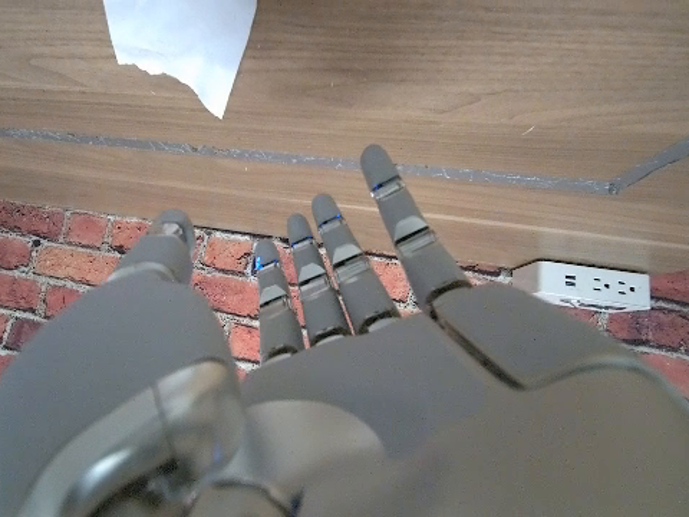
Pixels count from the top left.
The surface at [359, 129] is how far from the surface at [464, 88]? Reply in plain English.
Answer: Roughly 75 mm in a straight line.
Which is more close to camera, the surface at [359, 129] or the surface at [474, 43]? Reply in plain English.
Answer: The surface at [474, 43] is closest.
Report the depth value at the surface at [544, 244]. Reply in plain English.
Answer: Its depth is about 450 mm.
depth of the surface at [458, 85]
Reply in plain English.
Answer: Looks like 211 mm.
So how far away from us is the surface at [401, 49] in this picture? Reply in plain English.
Answer: Its depth is about 189 mm.
dist the surface at [458, 85] to the surface at [544, 244]? Reply in plain English.
Answer: My estimate is 309 mm.
i need the depth for the surface at [464, 88]
Reply in plain English.
Answer: Looks like 213 mm.
